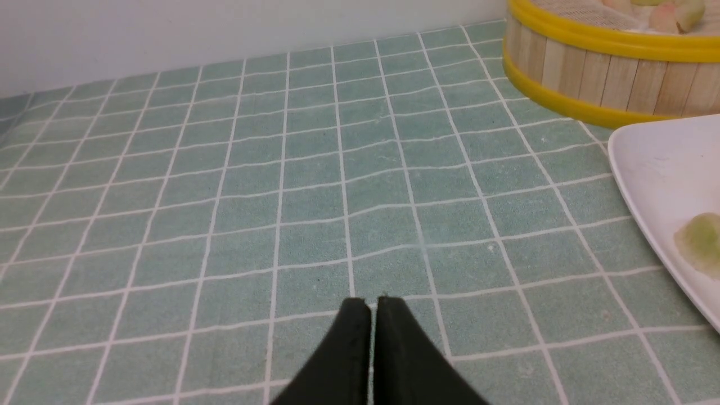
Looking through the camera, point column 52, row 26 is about 52.1 cm away.
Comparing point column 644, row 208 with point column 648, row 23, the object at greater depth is point column 648, row 23.
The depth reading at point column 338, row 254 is 32.8 cm.
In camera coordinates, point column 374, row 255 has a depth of 32.1 cm.
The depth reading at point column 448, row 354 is 26.4 cm.
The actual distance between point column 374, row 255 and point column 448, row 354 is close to 8.2 cm.
